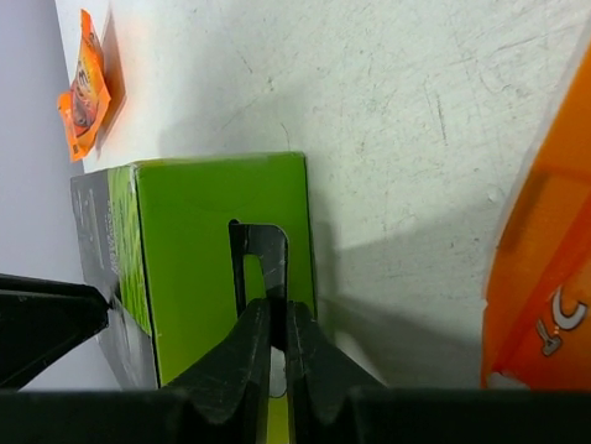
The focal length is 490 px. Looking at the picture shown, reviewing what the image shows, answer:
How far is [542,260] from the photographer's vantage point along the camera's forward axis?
0.07 metres

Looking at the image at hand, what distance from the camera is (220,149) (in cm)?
21.9

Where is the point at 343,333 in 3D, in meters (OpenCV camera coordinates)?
(0.015, 0.035, 0.151)

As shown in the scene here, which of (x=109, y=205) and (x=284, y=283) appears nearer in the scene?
(x=284, y=283)

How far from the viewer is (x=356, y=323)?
144 millimetres

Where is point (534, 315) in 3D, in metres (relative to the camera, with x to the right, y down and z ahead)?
(0.035, 0.014, 0.071)

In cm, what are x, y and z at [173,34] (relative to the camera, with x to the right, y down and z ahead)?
(-6.3, -9.8, 25.4)

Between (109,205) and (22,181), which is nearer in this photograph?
(109,205)

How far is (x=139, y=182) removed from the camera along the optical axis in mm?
133

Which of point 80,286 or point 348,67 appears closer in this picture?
point 348,67

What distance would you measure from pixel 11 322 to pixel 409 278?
15.0 cm

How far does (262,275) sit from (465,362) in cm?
6.6

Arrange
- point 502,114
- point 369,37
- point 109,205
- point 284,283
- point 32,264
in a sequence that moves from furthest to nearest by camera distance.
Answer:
point 32,264
point 109,205
point 284,283
point 369,37
point 502,114

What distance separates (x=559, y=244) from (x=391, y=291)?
6.5 centimetres

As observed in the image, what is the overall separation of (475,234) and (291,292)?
6.9cm

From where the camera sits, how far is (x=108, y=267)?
0.20 meters

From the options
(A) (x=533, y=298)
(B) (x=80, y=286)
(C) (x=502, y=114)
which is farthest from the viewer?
(B) (x=80, y=286)

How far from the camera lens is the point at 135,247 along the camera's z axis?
0.14 meters

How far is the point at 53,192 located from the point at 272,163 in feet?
1.99

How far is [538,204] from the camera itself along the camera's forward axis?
67mm

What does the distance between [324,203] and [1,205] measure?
0.62 meters

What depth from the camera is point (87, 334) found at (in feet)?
0.63

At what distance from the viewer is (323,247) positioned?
6.09 inches
